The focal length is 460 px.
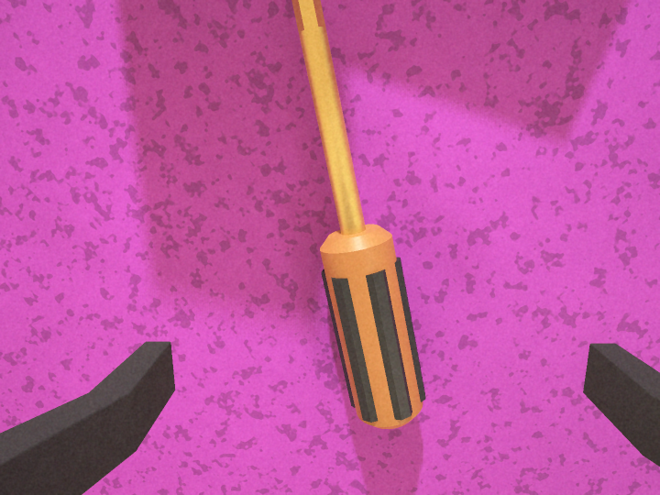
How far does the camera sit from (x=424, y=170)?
13.5 centimetres

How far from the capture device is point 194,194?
139 millimetres

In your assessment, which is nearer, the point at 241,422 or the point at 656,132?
the point at 656,132

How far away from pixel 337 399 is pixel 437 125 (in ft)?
0.305

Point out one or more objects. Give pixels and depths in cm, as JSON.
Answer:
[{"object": "screwdriver", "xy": [359, 262], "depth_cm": 12.0}]

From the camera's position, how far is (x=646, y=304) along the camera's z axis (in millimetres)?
142

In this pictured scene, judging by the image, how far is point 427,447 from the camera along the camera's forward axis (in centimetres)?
15.8

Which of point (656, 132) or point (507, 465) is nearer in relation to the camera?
point (656, 132)

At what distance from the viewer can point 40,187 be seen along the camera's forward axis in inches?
5.54

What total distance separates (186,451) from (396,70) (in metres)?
0.143

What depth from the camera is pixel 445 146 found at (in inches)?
5.24

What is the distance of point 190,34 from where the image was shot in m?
0.128

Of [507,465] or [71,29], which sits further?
[507,465]

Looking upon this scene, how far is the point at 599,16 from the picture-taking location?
12.3 centimetres

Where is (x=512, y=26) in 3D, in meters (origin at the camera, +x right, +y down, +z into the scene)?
(0.049, -0.060, 0.125)

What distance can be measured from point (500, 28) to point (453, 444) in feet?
0.427

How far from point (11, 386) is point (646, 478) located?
21.9 cm

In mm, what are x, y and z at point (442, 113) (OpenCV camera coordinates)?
(32, -38, 131)
